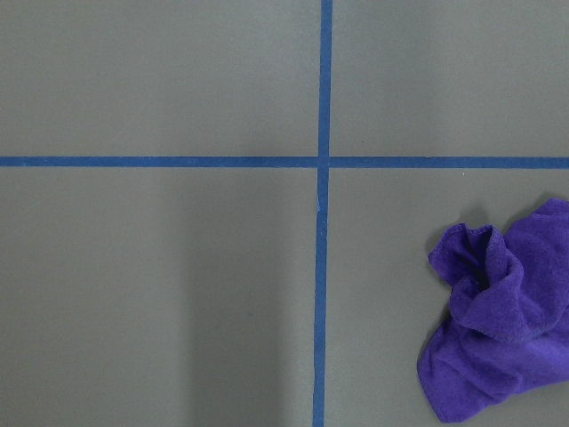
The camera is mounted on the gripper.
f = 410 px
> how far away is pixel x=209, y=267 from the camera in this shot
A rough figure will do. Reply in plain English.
It's 376 millimetres away.
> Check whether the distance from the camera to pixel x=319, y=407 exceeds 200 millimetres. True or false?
True.
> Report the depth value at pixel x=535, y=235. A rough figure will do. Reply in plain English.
335 millimetres from the camera.
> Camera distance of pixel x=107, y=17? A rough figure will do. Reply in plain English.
Roughly 392 millimetres.
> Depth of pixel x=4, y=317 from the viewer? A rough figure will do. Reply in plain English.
That's 394 millimetres.
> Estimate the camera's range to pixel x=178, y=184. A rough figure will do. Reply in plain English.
The depth is 381 millimetres.
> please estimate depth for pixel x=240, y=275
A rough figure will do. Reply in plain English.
That's 373 millimetres.
